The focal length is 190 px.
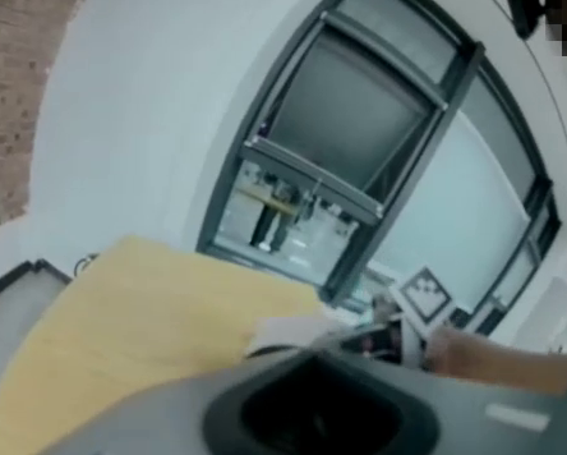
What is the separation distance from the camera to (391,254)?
1159 mm

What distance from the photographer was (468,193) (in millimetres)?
1009

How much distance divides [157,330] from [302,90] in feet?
4.262

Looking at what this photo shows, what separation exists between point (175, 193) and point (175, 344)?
0.599 meters

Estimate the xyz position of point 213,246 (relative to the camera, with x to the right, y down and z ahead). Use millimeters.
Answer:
(-450, 112, 1230)

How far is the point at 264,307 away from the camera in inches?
18.09

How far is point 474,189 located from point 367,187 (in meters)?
0.824

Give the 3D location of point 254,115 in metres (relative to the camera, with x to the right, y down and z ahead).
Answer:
(-0.147, -0.534, 0.884)

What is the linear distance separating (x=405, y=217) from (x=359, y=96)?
2.667ft

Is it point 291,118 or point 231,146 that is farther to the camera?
point 291,118

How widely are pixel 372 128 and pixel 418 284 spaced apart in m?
1.228

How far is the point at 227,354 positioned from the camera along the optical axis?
29.9 cm

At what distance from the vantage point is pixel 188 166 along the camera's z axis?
2.295ft

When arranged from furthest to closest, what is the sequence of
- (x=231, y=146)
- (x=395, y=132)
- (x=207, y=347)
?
1. (x=395, y=132)
2. (x=231, y=146)
3. (x=207, y=347)

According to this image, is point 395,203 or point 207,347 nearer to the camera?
point 207,347

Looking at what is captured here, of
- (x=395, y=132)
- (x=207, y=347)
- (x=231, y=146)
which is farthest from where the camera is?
(x=395, y=132)

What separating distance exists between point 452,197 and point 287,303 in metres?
1.327

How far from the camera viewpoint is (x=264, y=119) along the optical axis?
908 mm

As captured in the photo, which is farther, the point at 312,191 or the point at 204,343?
the point at 312,191

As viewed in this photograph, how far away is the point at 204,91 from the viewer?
625mm

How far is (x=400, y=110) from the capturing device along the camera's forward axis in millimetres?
1012

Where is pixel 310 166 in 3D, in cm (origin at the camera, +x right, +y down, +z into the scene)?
(13.5, -31.4, 97.4)

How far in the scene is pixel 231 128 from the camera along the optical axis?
80.7 cm
